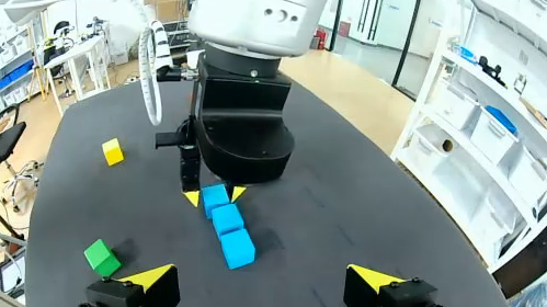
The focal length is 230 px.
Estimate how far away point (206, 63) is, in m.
0.15
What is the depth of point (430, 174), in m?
1.28
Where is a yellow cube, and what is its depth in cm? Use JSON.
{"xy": [111, 148], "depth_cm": 32.2}
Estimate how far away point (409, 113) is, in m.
2.34
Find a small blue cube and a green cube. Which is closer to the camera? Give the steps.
Small blue cube: at (237, 245), depth ~ 23.8 cm
Green cube: at (101, 258), depth ~ 20.1 cm
Depths: 20.1 < 23.8
Closer to the camera: green cube
